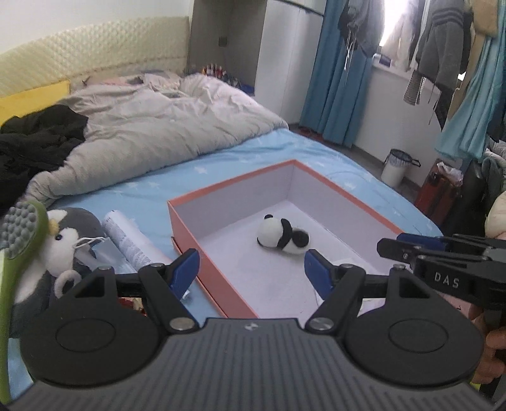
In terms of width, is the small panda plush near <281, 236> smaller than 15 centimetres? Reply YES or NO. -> YES.
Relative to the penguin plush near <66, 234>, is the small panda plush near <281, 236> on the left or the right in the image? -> Right.
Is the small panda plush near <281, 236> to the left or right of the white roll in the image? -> Right.
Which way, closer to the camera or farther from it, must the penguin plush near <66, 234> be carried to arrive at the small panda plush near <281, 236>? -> Farther.
